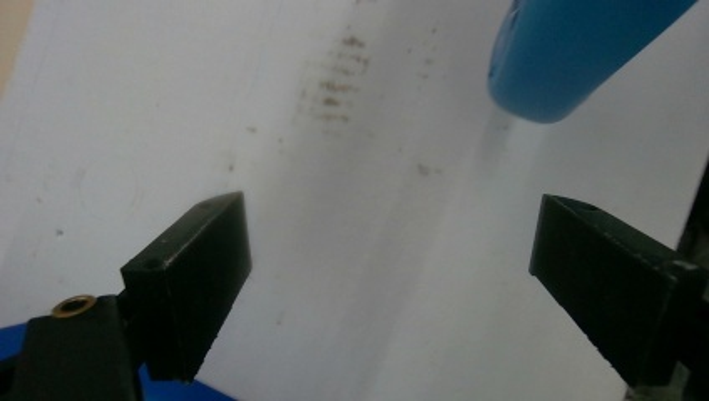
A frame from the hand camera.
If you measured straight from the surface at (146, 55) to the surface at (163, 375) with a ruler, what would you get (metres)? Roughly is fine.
Around 0.28 m.
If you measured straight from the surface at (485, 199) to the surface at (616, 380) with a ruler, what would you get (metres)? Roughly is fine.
Around 0.14 m.
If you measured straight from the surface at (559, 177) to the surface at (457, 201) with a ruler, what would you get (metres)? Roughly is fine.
Around 0.07 m.
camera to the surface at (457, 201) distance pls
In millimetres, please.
Around 242 mm.
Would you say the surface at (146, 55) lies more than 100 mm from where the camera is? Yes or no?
Yes
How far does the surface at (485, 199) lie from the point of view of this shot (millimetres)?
240 mm from the camera.
